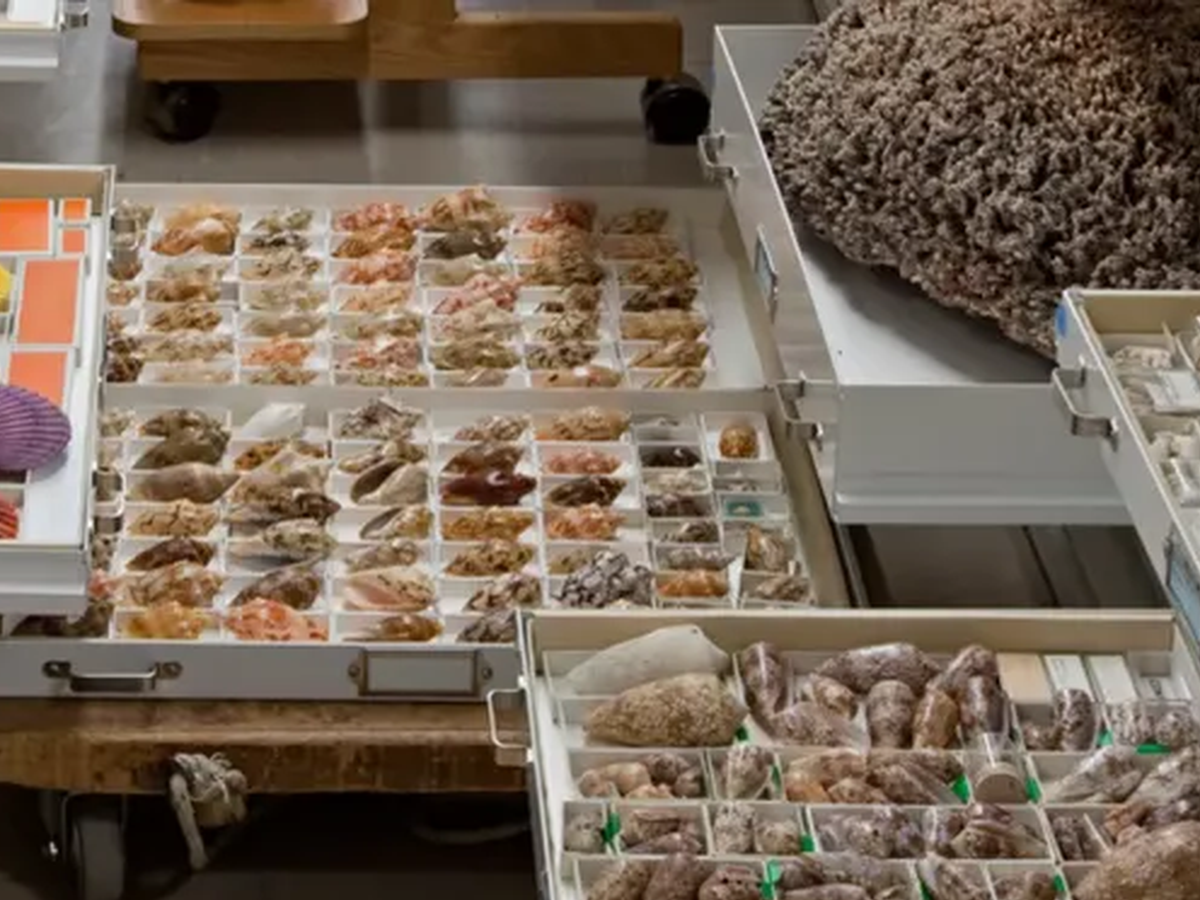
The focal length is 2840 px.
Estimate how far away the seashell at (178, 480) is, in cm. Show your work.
Edges: (136, 480), (231, 485)
Real size ≈ 13.4 cm
Size in pixels = sqrt((231 - 136)^2 + (485 - 480)^2) = 95 px
Distance = focal length * real size / size in pixels = 2840 * 13.4 / 95 = 400.6 cm
